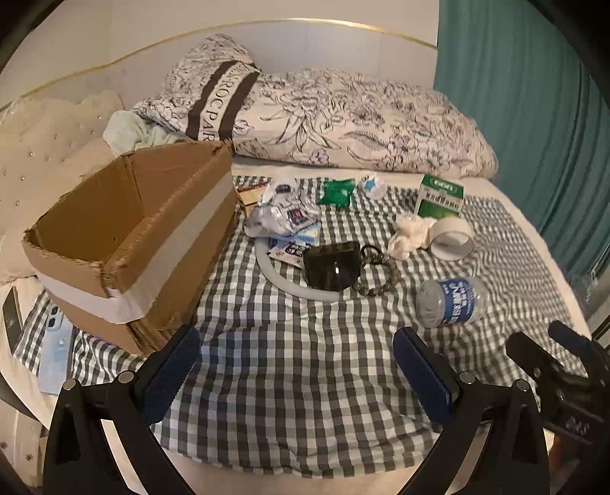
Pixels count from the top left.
(1) Depth difference? point column 435, row 121 vs. point column 466, row 296. [mm] No need to be exact. Reply in plain English.
Solution: Something like 341 millimeters.
(2) Depth difference? point column 350, row 66 vs. point column 177, row 418. [mm] No need to be exact. Reply in plain English.
Solution: Something like 714 millimeters.
(3) Depth difference? point column 380, row 73 vs. point column 334, row 399. [mm] No need to be exact. Reply in plain English.
Solution: Something like 685 millimeters.
(4) What's the camera depth reading for point column 201, row 219 (mm)? No need to be exact. Reply in plain English.
Solution: About 237 millimeters.
(5) Tell me the distance between point column 466, row 296 and point column 201, row 219. [mm] No need to be exact. Reply in plain English.
Solution: 322 millimeters or so.
